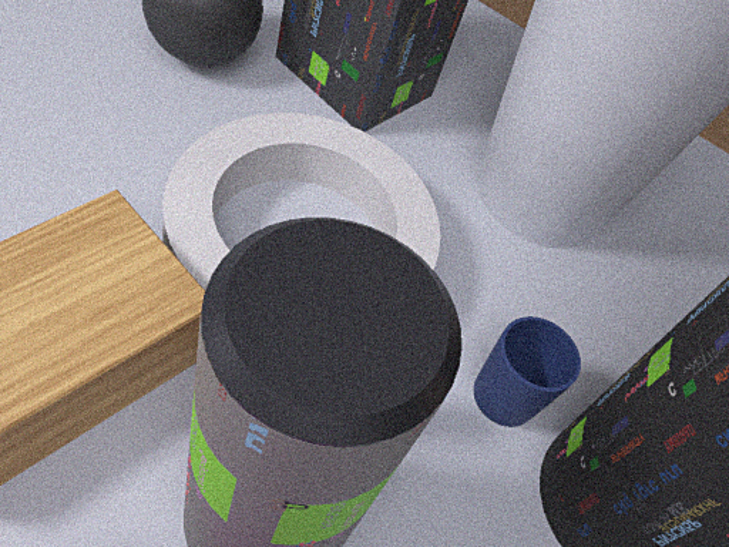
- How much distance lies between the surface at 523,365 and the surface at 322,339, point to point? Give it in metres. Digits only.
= 0.179
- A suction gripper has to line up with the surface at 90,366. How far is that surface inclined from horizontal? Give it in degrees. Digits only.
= 1
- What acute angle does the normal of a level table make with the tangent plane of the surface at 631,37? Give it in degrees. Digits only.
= 5
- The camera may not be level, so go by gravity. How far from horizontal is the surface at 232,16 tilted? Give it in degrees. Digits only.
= 65
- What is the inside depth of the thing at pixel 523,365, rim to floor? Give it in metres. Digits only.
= 0.034
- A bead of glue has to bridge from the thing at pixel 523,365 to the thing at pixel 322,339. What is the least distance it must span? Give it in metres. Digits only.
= 0.067
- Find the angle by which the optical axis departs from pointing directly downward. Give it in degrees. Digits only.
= 38
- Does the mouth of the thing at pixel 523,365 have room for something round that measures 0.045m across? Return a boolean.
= false
